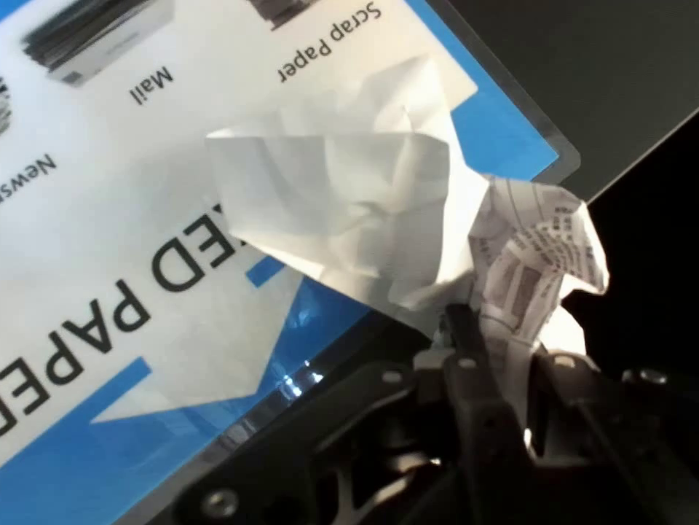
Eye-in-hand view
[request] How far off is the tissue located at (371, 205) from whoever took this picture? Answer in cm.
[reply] 15.5 cm
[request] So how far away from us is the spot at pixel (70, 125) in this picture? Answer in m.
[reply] 0.205 m
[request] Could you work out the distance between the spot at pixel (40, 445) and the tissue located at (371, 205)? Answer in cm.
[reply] 14.2 cm
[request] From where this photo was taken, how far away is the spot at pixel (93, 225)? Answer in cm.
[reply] 20.0 cm
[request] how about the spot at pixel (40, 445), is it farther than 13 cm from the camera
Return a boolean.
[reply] true
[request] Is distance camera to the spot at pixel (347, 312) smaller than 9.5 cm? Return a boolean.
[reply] false
